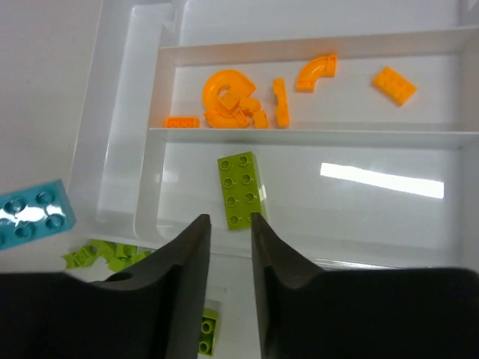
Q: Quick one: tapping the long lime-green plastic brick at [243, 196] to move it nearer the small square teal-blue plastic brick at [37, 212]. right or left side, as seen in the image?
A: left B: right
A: B: right
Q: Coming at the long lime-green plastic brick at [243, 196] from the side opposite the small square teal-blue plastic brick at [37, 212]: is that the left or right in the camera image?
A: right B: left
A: A: right
